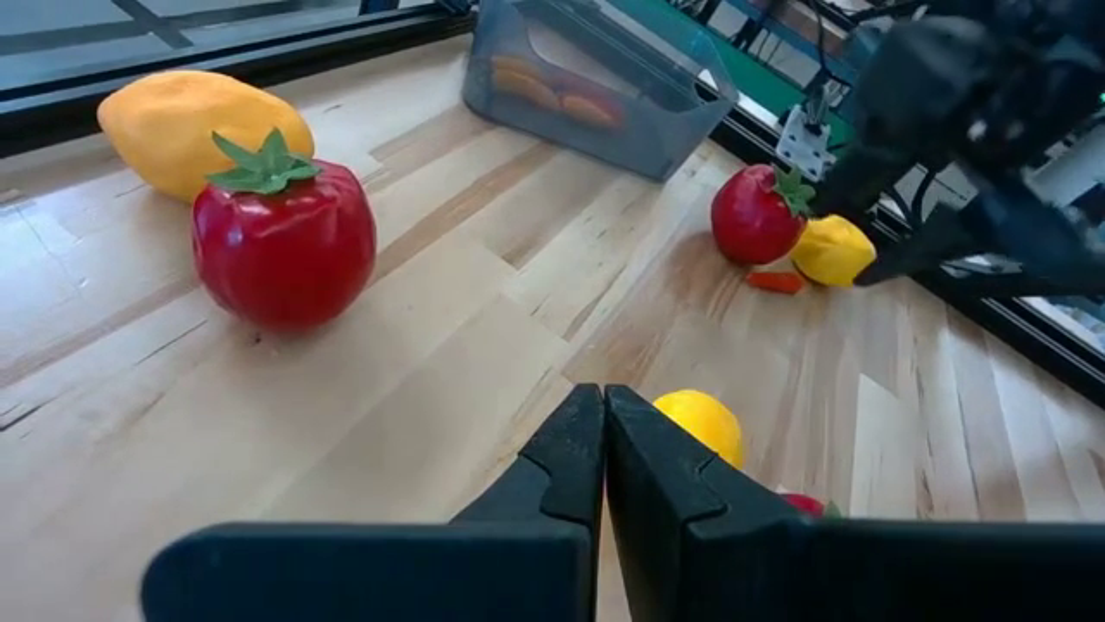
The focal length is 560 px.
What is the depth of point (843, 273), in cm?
42.6
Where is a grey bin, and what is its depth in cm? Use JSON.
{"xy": [577, 76], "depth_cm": 37.7}
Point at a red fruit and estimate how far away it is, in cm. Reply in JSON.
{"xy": [282, 216], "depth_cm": 19.0}
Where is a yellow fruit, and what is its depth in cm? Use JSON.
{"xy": [163, 113], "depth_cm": 21.4}
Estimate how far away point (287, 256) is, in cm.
19.1
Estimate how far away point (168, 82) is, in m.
0.22
